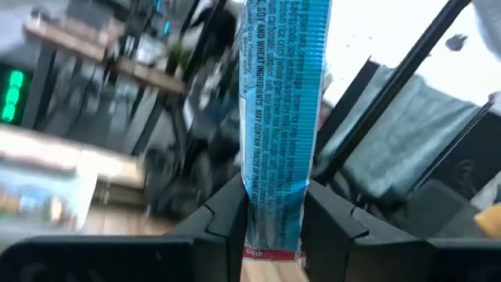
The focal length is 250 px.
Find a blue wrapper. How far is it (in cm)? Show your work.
Position in the image: (279, 117)
Opposite edges: (241, 124), (316, 132)
Size in the image = √((316 - 241)² + (132 - 124)²) = 75 px
Actual size ≈ 2.3 cm
Distance = focal length · actual size / size in the image = 250 · 2.3 / 75 = 7.7 cm
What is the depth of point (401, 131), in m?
2.471
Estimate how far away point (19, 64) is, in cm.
161.4
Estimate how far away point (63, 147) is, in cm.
60.4
